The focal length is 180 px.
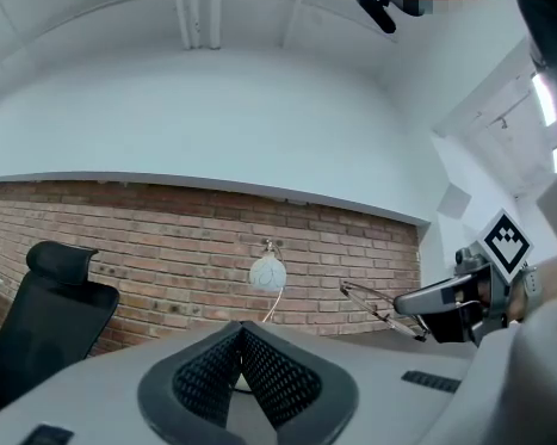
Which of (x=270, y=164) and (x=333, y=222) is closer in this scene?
(x=270, y=164)

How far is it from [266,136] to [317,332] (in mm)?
1033

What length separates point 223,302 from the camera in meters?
0.736

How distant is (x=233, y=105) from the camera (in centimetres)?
93.2

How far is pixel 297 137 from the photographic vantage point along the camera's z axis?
37.98 inches

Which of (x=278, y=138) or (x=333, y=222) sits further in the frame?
(x=333, y=222)

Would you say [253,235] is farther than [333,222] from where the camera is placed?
No

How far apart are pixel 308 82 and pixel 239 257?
134.0cm

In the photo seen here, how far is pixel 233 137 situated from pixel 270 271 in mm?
684

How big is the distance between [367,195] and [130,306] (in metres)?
1.334

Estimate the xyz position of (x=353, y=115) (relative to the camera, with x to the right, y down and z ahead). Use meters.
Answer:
(0.561, -0.763, 1.195)

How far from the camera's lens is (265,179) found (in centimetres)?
82.7

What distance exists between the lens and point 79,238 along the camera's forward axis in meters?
0.588

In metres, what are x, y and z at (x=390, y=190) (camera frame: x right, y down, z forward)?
(0.693, -0.198, 1.061)

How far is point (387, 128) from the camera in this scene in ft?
4.198

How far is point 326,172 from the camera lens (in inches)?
37.08

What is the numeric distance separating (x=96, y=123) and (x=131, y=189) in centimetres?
53.9

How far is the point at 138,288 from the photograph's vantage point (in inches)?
24.91

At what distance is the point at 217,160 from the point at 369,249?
97.7 centimetres

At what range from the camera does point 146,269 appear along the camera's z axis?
0.670 meters

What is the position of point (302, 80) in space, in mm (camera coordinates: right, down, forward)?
(221, -1062, 1189)
